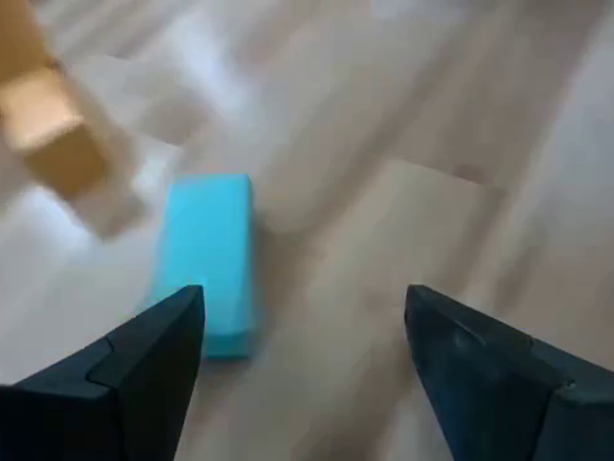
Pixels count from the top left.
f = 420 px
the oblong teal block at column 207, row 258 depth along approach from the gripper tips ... 0.021 m
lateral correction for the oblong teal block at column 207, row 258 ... left
